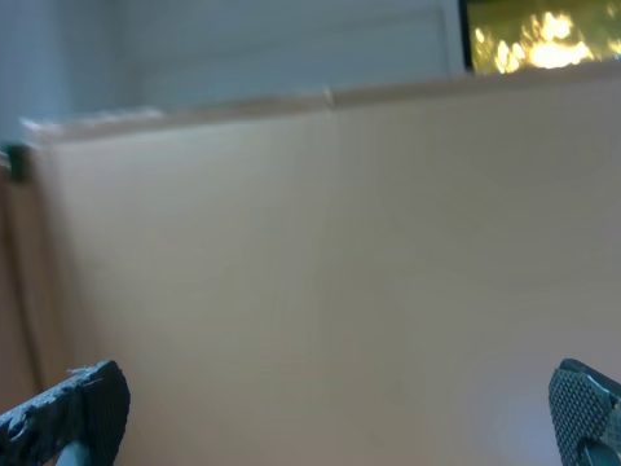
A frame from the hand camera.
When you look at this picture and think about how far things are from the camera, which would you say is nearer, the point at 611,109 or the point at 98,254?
point at 611,109

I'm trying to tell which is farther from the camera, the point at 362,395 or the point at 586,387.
point at 362,395

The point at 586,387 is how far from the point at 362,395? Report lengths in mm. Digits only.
672

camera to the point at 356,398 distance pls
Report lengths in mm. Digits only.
706

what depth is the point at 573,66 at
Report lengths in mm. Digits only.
573

